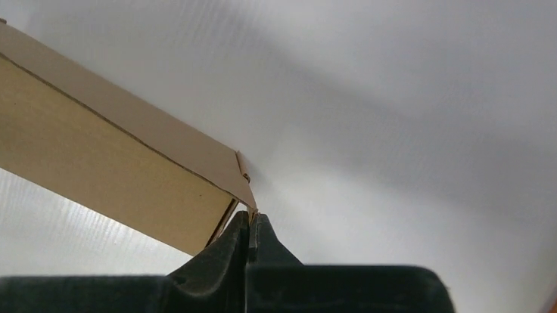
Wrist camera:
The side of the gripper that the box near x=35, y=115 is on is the left.
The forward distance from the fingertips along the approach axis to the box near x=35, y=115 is 35 millimeters.
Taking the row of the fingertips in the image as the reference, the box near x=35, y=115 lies above it.
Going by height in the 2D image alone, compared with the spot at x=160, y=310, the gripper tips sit higher.
